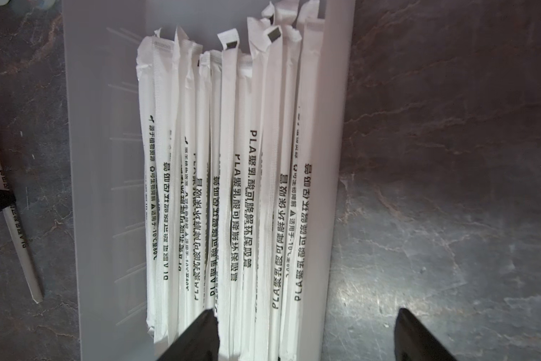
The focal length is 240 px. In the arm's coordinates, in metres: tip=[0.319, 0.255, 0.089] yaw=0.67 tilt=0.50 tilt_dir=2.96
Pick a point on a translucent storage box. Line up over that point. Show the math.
Translucent storage box: pixel (114, 8)
Spot straight below the gripper: (342, 255)
Gap right in the image ~ -0.164 m
Gap up in the image ~ 0.165 m
Image right, in the arm's axes = (cos(yaw), sin(yaw)) = (cos(0.67), sin(0.67)) = (0.784, 0.621)
Image up, in the arm's axes = (-sin(yaw), cos(yaw)) = (-0.621, 0.784)
Move = gap right * image right + gap up * image up = -0.164 * (0.784, 0.621) + 0.165 * (-0.621, 0.784) = (-0.231, 0.028) m
Goal = tip + move = (0.319, 0.255) + (-0.231, 0.028) = (0.088, 0.283) m
Length of the move = sqrt((-0.231)**2 + 0.028**2) = 0.233 m
Lined up before moving (within 0.02 m)? 0.233 >= 0.02, so no
